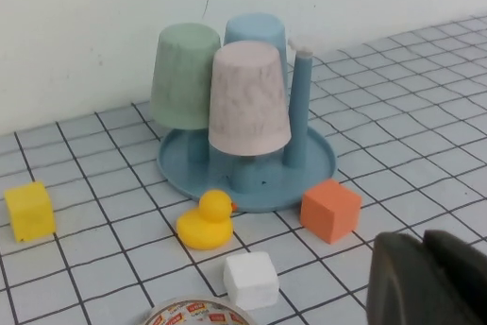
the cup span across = 0.067 m.
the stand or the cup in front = The cup.
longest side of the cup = 0.103 m.
